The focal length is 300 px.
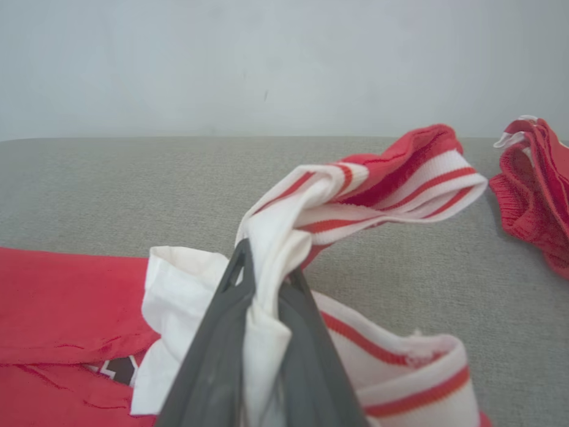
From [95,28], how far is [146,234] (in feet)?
1.548

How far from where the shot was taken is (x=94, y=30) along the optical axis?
0.532 meters

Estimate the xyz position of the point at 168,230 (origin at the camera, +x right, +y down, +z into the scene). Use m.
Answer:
(-0.108, 0.016, 0.277)

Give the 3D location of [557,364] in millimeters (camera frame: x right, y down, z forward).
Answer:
(160, 88, 167)

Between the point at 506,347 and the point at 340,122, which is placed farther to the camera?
the point at 340,122

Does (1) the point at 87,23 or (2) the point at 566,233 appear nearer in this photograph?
(2) the point at 566,233

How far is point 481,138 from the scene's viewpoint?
386mm

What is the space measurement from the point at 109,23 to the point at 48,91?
24.2cm

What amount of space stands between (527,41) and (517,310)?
40.7 cm

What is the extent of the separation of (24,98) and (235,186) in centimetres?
66.7

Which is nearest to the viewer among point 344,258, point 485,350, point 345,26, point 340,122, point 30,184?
point 485,350

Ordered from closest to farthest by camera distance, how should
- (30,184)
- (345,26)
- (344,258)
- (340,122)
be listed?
(344,258)
(30,184)
(345,26)
(340,122)

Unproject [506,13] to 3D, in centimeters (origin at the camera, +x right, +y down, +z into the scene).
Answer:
(28.7, -25.8, 40.4)

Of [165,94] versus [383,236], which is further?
[165,94]

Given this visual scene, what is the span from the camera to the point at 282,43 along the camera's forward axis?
48.6 centimetres

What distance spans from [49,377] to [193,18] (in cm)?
51.6

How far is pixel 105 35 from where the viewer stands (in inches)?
21.01

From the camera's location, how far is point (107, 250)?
264 mm

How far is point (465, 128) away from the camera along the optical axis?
501 millimetres

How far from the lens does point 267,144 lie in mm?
400

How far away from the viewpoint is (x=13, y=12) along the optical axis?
541mm

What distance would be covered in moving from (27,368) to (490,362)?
29.6 centimetres

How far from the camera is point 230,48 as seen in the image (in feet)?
1.662
